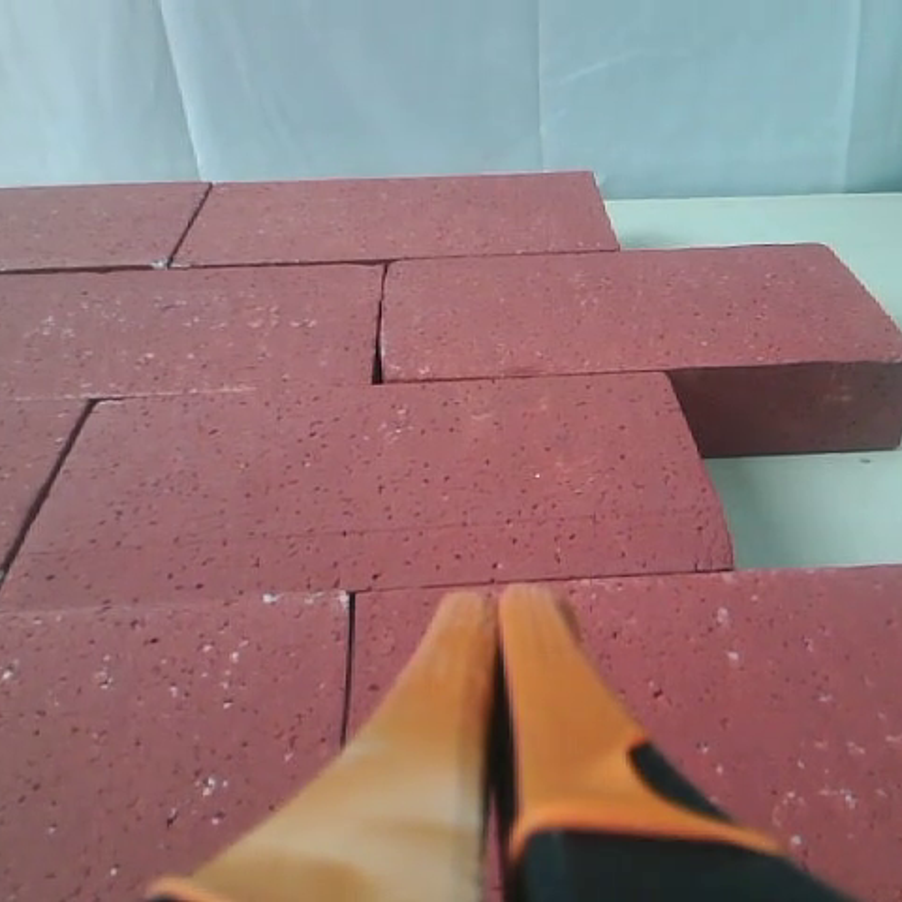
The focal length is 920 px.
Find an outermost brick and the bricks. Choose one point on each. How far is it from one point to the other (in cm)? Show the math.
Outermost brick: pixel (651, 320), depth ≈ 42.7 cm
Bricks: pixel (361, 480), depth ≈ 33.6 cm
Difference across the image ≈ 13.7 cm
Depth difference = 42.7 - 33.6 = 9.1 cm
Total distance = √(difference across the image² + depth difference²) = √(13.7² + 9.1²) = 16.4 cm
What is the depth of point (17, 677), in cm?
26.5
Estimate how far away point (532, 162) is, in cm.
67.0
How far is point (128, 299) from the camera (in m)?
0.455
